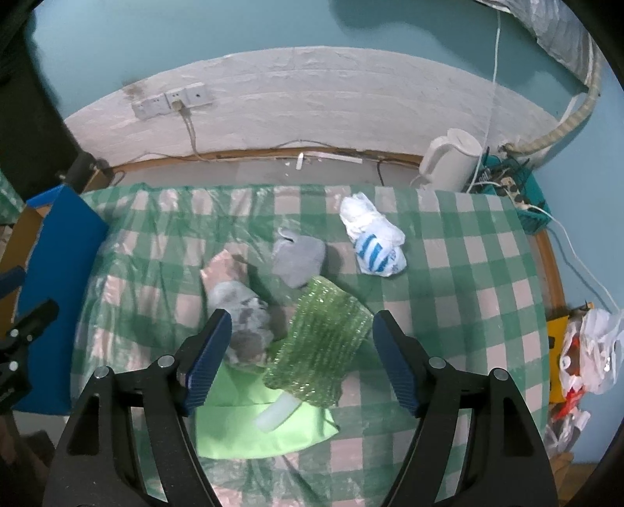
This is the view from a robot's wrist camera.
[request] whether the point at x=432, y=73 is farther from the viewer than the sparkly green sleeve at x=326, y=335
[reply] Yes
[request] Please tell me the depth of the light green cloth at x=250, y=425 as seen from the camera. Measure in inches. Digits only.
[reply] 7.0
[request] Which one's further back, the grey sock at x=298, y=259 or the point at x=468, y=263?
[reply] point at x=468, y=263
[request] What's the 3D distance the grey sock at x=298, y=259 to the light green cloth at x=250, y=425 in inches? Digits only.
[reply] 6.5
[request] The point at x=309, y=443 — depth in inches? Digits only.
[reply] 6.5
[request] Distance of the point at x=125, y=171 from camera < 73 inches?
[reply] Yes
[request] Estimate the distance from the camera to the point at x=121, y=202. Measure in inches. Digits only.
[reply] 11.7
